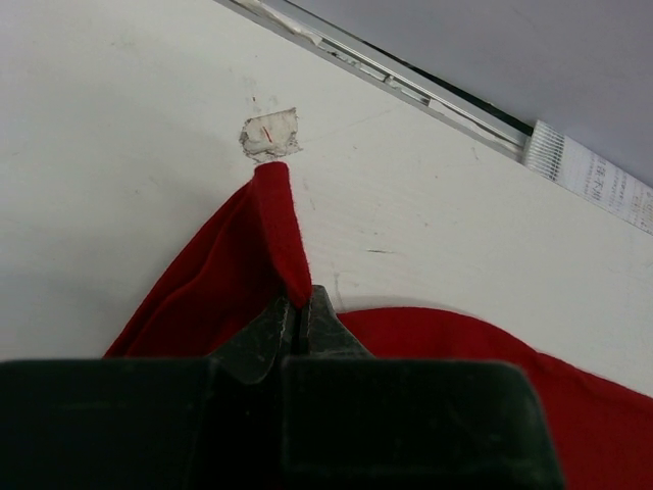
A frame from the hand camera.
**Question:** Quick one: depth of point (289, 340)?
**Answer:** 0.094 m

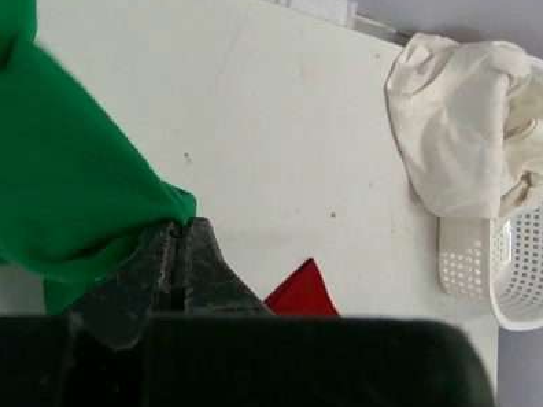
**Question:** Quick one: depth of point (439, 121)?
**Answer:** 0.696 m

